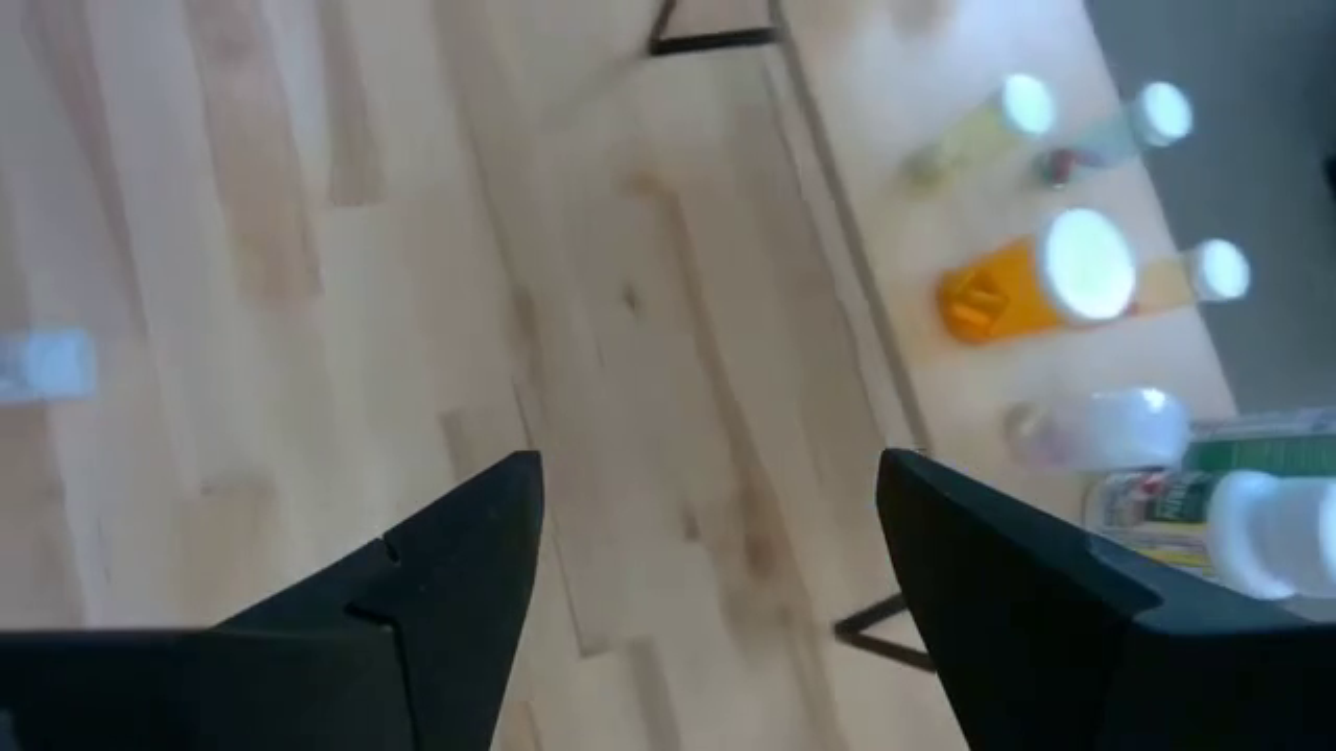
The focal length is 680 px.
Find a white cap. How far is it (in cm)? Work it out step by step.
Pixel: (1082, 253)
Opposite edges: (1065, 213), (1107, 320)
Span in the image = √((1107 − 1065)² + (320 − 213)²) = 115 px
Physical span ≈ 4.4 cm
Depth = focal length × physical span ÷ span in the image = 680 × 4.4 ÷ 115 = 26.0 cm
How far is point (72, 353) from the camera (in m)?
0.315
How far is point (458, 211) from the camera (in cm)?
40.1
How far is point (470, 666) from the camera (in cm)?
7.3
